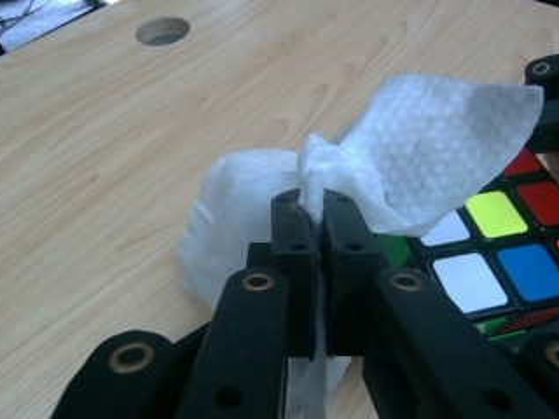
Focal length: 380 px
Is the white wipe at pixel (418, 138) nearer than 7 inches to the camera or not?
Yep
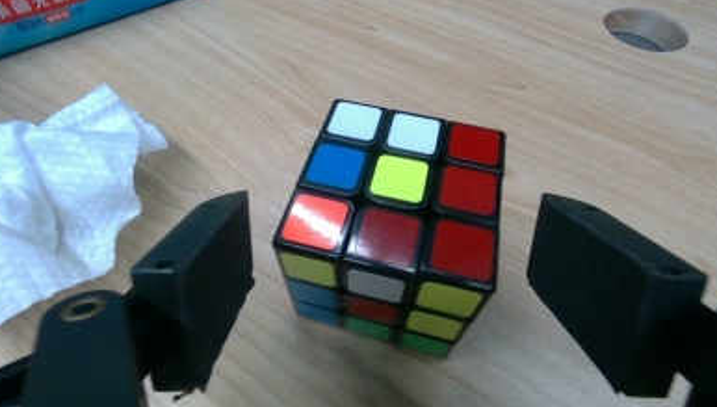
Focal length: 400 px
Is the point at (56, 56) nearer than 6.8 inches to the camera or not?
Nope
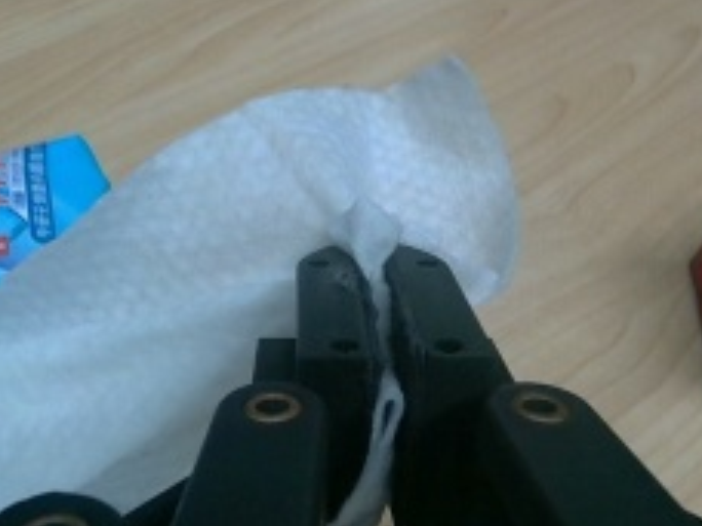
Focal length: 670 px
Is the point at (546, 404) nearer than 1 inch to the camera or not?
Nope
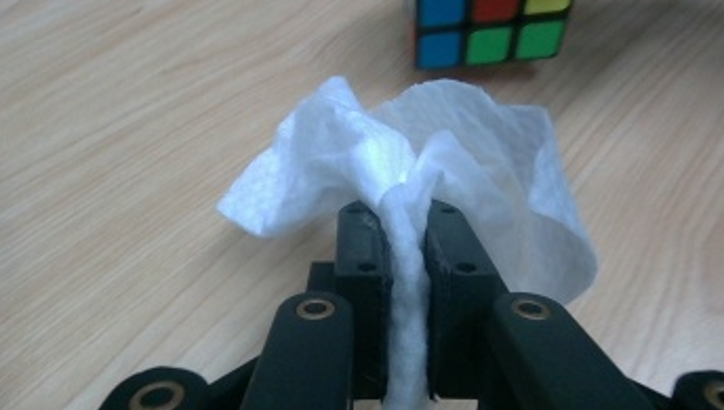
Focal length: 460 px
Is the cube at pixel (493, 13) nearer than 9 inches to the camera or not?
Yep
